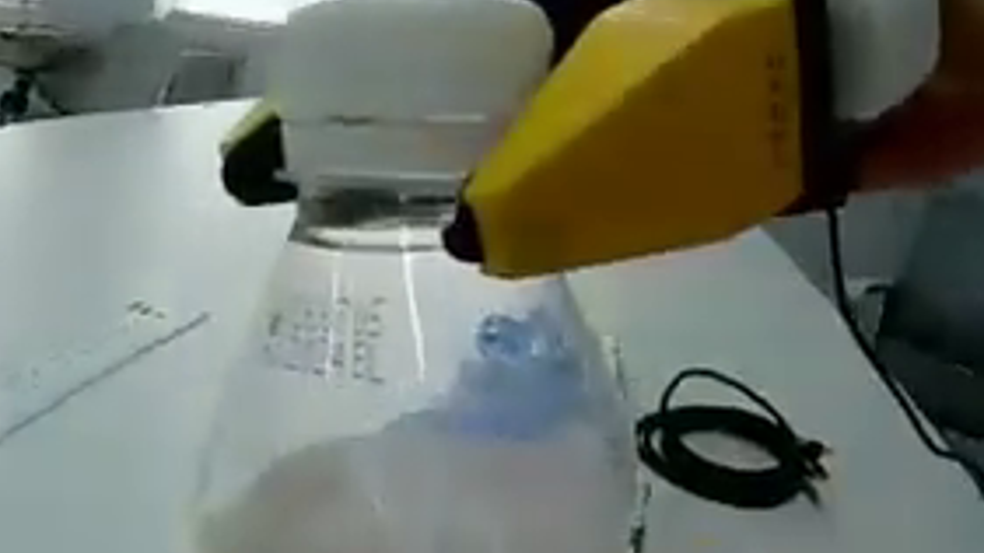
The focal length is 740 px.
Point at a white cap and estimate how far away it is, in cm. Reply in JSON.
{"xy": [393, 82], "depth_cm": 7.6}
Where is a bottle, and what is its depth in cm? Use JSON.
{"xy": [418, 456], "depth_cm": 7.3}
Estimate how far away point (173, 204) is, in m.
0.73
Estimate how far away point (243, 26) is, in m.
2.68
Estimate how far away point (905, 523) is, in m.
0.36
